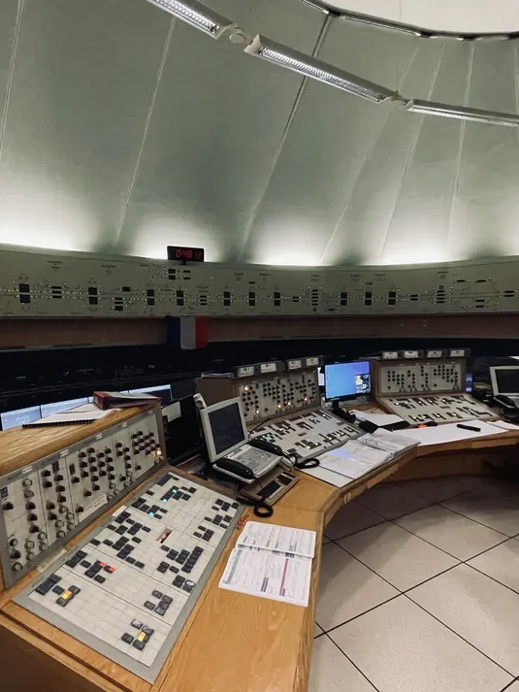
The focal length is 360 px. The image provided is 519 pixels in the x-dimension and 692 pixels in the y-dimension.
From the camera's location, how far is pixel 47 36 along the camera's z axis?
99.5 inches

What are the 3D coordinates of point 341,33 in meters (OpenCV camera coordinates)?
(0.70, -2.73, 3.44)

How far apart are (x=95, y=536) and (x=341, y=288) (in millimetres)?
4041

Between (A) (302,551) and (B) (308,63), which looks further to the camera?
(B) (308,63)

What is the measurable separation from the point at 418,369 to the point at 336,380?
0.87 metres

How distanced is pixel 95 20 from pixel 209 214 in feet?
5.51

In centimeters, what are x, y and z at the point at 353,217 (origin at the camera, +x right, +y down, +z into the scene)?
(110, -151, 455)

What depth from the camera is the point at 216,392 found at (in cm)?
214

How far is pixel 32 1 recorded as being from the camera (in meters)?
2.40

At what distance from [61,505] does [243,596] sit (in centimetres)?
60

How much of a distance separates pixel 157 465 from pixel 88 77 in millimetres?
2965

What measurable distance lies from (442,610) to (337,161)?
4.01m

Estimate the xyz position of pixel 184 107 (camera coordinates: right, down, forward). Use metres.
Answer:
(-0.66, -2.05, 3.23)

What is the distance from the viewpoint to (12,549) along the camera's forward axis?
2.71 feet

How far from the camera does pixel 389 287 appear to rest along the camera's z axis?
15.2 ft

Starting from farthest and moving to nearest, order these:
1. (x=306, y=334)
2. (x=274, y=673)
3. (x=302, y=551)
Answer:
(x=306, y=334), (x=302, y=551), (x=274, y=673)

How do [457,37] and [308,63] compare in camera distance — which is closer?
[308,63]

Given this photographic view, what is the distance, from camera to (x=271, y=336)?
15.3 ft

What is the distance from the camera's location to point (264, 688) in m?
0.76

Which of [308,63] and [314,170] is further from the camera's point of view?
[314,170]

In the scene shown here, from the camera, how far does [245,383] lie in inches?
91.7

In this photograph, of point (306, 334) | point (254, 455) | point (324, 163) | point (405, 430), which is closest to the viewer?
point (254, 455)

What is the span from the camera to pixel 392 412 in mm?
2997
